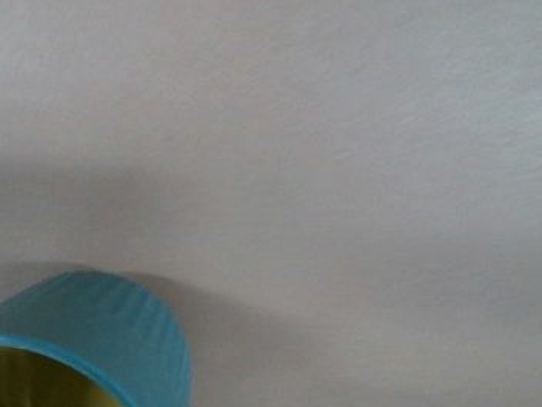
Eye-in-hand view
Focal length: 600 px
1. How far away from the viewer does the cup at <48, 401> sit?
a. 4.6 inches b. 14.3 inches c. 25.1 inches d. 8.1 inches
d
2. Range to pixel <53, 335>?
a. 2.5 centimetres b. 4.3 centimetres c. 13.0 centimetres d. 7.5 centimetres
c
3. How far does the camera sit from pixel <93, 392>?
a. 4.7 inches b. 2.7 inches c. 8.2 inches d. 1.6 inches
c
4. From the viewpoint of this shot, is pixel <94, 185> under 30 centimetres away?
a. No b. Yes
b
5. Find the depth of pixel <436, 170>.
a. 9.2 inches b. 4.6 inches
a
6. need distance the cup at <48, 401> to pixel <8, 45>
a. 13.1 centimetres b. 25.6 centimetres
a
